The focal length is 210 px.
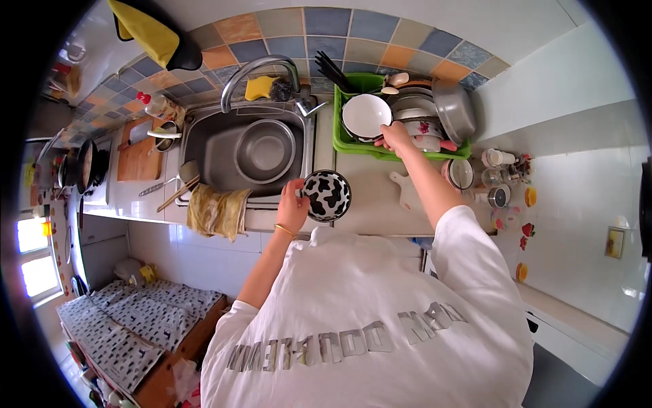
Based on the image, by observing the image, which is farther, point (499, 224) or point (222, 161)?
point (222, 161)

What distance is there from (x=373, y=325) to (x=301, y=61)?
61.2cm

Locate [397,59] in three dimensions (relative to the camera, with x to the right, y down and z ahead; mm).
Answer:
(163, -398, 432)

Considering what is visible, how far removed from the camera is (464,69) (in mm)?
406

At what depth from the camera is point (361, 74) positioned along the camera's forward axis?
1.681 feet

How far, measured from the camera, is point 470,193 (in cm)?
70.8

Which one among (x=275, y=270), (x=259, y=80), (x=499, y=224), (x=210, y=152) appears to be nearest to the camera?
(x=275, y=270)

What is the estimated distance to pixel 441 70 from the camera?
43.3 centimetres

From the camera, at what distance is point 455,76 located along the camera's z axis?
0.446m

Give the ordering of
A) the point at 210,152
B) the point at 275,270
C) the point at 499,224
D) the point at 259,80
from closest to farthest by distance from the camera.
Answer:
the point at 275,270, the point at 259,80, the point at 499,224, the point at 210,152

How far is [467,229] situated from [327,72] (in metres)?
0.450

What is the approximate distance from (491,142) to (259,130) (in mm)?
912

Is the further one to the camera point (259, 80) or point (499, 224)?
point (499, 224)

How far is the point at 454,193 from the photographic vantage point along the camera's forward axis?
14.45 inches

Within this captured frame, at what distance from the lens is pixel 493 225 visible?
651mm

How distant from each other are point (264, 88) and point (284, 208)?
0.381 m

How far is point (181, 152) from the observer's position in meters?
0.632

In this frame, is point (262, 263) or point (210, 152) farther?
point (210, 152)

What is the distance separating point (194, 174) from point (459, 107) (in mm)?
889

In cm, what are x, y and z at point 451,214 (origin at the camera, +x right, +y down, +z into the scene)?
(20.7, 0.8, 33.8)

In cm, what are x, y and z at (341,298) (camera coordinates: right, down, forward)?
(0.6, 11.4, 25.3)

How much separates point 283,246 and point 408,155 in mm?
322

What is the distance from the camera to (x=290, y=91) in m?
0.519
